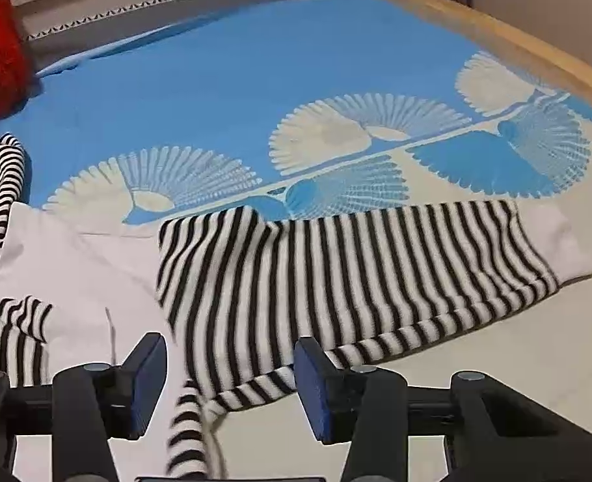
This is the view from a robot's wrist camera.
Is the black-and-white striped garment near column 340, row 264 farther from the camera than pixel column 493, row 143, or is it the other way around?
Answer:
Pixel column 493, row 143.
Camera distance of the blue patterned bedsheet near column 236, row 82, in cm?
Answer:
72.8 cm.
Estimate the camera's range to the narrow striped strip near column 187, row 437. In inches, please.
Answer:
11.6 in.
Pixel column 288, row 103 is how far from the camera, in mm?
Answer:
660 mm.
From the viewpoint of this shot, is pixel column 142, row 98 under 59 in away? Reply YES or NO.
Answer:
YES.
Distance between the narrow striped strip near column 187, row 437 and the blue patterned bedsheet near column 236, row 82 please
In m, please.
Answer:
0.574 m.
